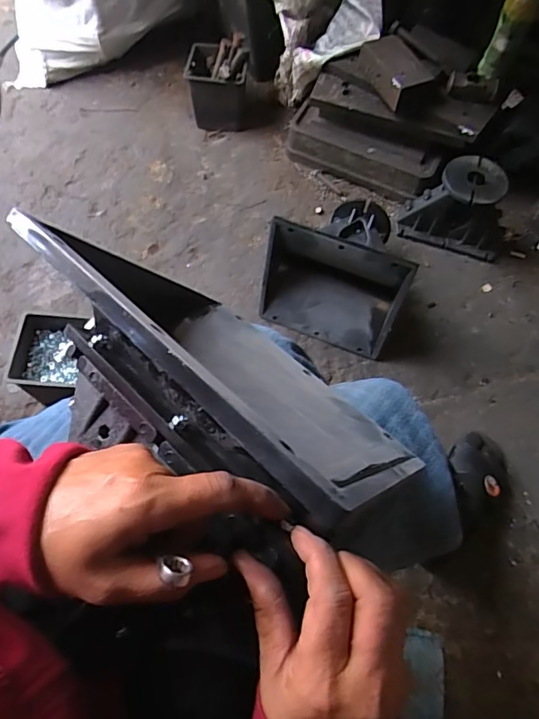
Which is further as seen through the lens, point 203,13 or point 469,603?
point 203,13

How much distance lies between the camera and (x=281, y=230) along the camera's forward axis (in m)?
0.80

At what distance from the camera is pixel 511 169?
1053mm

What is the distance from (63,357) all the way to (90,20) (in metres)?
0.83

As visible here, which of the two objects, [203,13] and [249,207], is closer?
[249,207]

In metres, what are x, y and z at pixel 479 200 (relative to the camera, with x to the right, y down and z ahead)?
(0.382, -0.290, 0.903)

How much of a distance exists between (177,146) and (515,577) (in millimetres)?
1095

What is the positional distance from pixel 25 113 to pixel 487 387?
1195mm

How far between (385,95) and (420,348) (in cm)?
52.2

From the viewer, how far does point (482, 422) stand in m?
0.88

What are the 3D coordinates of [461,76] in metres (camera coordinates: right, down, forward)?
(0.388, -0.571, 1.000)

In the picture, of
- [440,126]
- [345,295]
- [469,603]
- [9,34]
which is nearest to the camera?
[469,603]

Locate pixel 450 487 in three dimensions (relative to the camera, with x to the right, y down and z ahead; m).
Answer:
(0.153, 0.108, 0.420)

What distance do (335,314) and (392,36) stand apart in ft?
1.97

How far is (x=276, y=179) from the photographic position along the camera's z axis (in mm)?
1116

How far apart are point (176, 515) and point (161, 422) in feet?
0.25

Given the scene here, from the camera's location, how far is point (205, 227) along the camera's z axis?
105.6cm

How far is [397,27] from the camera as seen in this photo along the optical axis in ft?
3.35

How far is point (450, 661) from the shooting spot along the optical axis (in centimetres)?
72.5

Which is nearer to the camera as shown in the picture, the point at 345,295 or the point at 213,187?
the point at 345,295

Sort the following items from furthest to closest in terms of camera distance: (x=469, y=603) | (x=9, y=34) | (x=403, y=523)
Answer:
(x=9, y=34)
(x=469, y=603)
(x=403, y=523)

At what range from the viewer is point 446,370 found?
0.92 meters

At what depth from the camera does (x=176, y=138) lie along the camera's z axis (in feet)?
3.80
